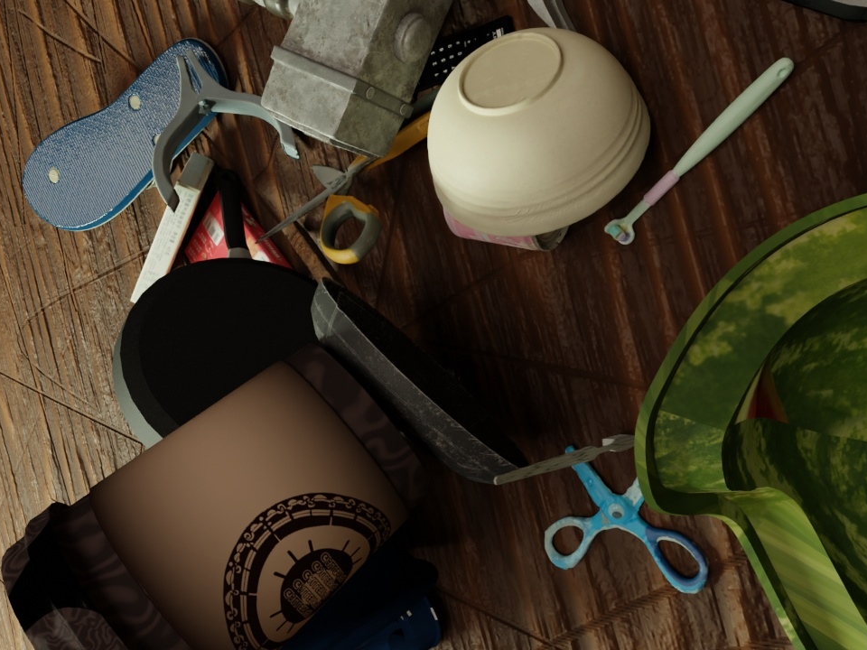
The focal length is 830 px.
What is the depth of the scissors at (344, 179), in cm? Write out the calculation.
Edges: (437, 87), (318, 247)
True size across the line of sight ≈ 15.8 cm
Apparent size = √((437 − 318)² + (247 − 87)²) = 199 px
Depth = focal length × true size / apparent size = 830 × 15.8 / 199 = 65.9 cm
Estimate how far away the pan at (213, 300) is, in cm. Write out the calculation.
Edges: (124, 418), (312, 280)
True size across the line of sight ≈ 20.3 cm
Apparent size = √((312 − 124)² + (418 − 280)²) = 233 px
Depth = focal length × true size / apparent size = 830 × 20.3 / 233 = 72.3 cm
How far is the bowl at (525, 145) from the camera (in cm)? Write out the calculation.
Edges: (428, 131), (651, 131)
True size across the line of sight ≈ 14.6 cm
Apparent size = 651 − 428 = 223 px
Depth = focal length × true size / apparent size = 830 × 14.6 / 223 = 54.3 cm
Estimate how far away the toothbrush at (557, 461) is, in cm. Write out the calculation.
Edges: (493, 482), (633, 438)
True size across the line of sight ≈ 9.6 cm
Apparent size = √((633 − 493)² + (482 − 438)²) = 147 px
Depth = focal length × true size / apparent size = 830 × 9.6 / 147 = 54.2 cm
